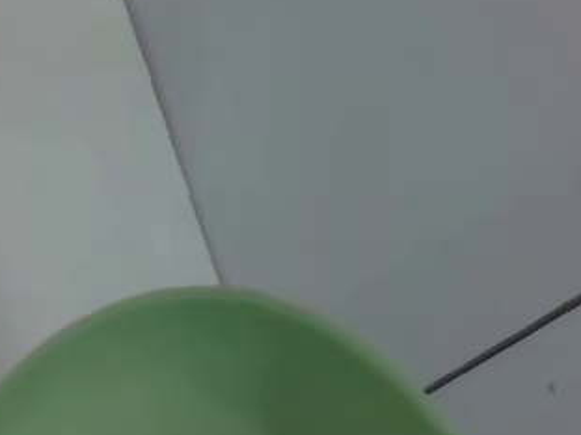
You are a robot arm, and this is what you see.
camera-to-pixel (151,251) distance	23.1 inches
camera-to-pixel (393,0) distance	21.0 inches
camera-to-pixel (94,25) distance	25.8 inches
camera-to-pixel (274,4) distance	23.3 inches
